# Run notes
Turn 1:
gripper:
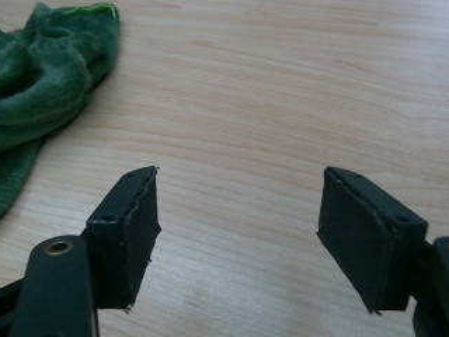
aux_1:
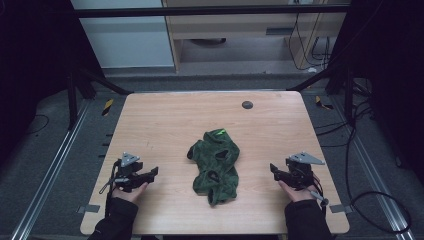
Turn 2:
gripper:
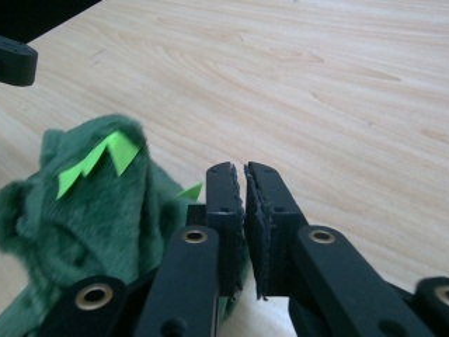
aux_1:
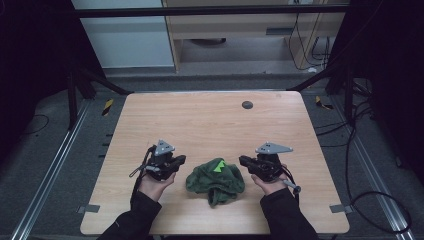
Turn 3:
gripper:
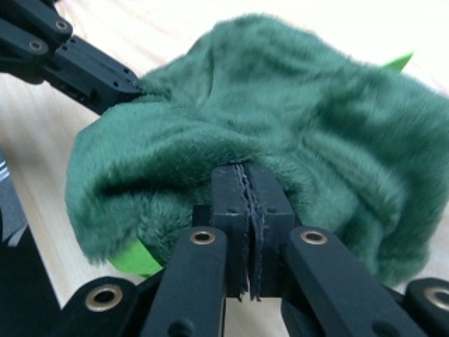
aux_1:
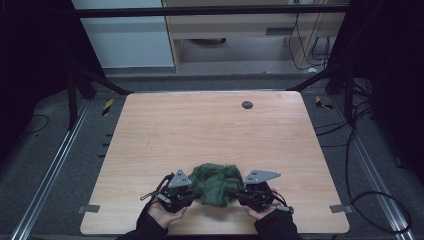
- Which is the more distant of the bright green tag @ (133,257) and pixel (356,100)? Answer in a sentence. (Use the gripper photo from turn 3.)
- That would be pixel (356,100).
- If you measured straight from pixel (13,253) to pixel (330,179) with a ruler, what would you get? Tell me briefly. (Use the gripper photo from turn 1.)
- Somewhere around 0.155 meters.
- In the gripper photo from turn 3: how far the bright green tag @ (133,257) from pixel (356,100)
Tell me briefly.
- ~0.107 meters
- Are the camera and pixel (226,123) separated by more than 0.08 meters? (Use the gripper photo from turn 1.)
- yes
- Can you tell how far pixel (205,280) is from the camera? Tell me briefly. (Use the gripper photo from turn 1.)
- About 0.138 meters from the camera.
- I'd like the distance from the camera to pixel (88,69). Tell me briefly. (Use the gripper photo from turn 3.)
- Roughly 0.139 meters from the viewpoint.
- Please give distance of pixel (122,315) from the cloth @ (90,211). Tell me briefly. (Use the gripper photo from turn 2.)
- Looks like 0.055 meters.
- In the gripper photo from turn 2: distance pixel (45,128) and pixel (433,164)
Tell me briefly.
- Straight line: 0.343 meters.
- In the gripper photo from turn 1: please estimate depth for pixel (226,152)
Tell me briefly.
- Close to 0.181 meters.
